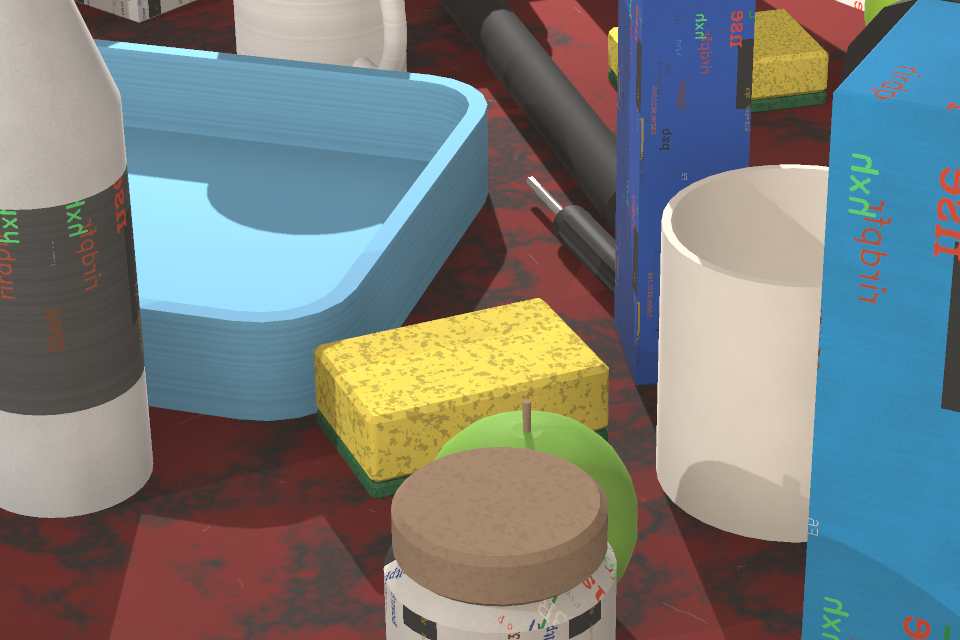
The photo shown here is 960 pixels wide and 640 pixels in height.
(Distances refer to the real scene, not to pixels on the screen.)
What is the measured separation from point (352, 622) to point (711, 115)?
219 millimetres

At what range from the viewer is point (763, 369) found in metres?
0.798

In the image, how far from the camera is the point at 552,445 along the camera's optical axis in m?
0.763

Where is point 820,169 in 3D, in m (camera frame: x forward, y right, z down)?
(0.857, 0.116, -0.051)

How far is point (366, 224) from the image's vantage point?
1031 millimetres

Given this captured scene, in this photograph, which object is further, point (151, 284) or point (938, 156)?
point (151, 284)

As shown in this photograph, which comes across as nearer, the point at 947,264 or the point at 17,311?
the point at 947,264

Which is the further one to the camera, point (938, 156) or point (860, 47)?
point (860, 47)

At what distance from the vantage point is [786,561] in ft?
2.680

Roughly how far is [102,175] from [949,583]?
0.976 ft

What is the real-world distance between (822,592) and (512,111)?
0.473m

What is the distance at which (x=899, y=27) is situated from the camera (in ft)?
2.195

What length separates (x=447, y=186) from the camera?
0.997 metres

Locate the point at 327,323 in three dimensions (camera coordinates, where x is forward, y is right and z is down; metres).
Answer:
(0.891, -0.054, 0.001)

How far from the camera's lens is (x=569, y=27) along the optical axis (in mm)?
1224

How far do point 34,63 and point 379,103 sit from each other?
0.315m

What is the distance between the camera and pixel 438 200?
98.7 cm
